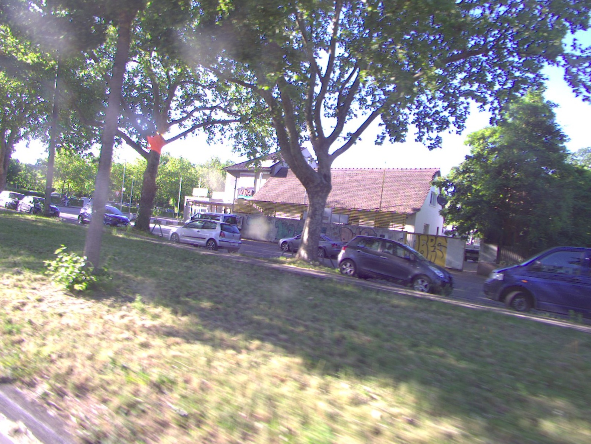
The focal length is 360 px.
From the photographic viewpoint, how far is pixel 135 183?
257 ft

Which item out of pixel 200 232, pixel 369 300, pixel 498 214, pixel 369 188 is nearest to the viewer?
pixel 369 300

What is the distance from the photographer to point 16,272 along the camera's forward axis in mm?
6247

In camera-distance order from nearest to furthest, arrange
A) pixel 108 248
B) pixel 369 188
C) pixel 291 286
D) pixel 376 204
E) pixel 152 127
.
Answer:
1. pixel 291 286
2. pixel 108 248
3. pixel 152 127
4. pixel 376 204
5. pixel 369 188

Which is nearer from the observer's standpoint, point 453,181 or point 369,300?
point 369,300

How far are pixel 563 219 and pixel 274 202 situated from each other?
21.3 m

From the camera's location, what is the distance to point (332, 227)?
2669 cm

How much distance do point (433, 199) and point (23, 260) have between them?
26284mm

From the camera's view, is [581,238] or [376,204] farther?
[376,204]

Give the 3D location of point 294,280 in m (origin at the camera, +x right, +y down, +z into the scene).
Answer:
(-0.03, 1.37, 8.88)

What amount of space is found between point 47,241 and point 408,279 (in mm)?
10953

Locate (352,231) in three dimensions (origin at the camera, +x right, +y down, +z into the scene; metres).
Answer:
(4.05, 0.63, 25.71)

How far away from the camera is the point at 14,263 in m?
7.09

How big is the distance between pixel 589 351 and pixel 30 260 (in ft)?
33.0

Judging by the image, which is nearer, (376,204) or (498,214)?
(498,214)

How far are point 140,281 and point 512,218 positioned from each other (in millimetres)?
17345

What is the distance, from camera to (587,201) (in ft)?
60.8

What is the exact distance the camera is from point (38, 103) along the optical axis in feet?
94.9

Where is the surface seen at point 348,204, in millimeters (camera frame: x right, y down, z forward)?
(4165, -1265, 28290)

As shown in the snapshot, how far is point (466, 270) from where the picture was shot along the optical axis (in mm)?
24149

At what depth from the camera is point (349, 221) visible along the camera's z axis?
2598cm

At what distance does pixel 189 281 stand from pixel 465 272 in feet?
64.8

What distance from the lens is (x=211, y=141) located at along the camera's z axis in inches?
1004
